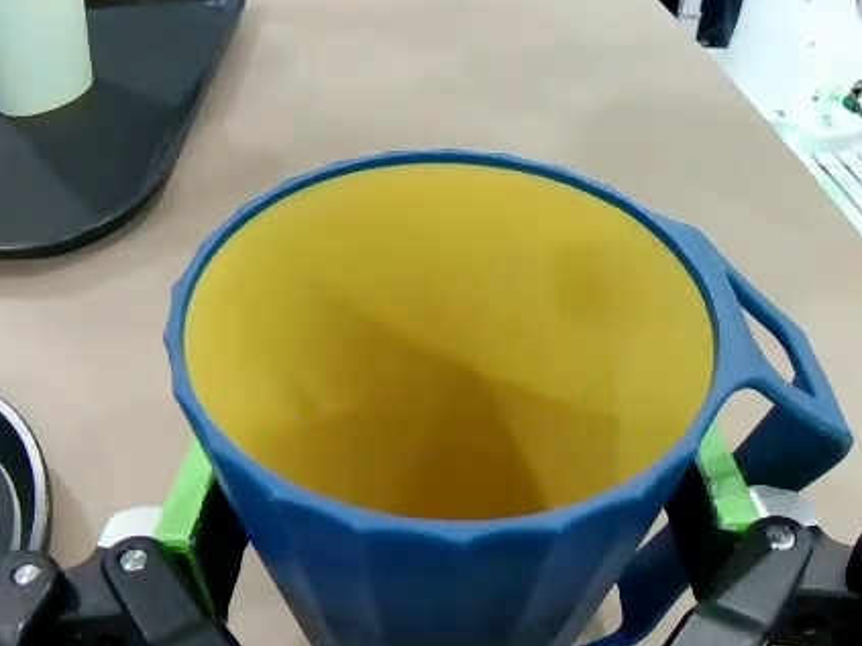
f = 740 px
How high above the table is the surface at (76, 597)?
Its height is 3.5 inches.

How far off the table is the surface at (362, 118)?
Its height is 0.0 inches.

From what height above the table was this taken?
It's 7.2 inches up.

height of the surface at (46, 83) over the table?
It's 0.7 inches up.

